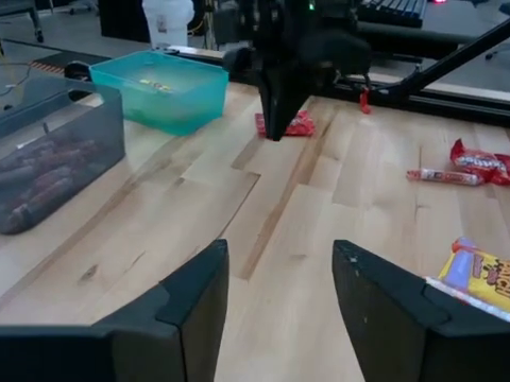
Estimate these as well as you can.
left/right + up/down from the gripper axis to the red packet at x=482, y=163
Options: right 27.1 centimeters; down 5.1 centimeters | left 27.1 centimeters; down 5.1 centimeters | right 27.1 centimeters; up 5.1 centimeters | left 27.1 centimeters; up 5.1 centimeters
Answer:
right 27.1 centimeters; down 5.1 centimeters
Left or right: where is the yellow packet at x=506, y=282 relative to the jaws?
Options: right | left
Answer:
right
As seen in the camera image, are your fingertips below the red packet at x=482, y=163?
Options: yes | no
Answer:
yes
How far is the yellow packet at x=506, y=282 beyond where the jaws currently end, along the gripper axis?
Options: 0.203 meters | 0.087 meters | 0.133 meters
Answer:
0.133 meters
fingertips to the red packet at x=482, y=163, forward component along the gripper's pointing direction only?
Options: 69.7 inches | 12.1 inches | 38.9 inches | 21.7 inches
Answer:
12.1 inches
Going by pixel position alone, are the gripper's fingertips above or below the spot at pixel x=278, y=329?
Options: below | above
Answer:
above
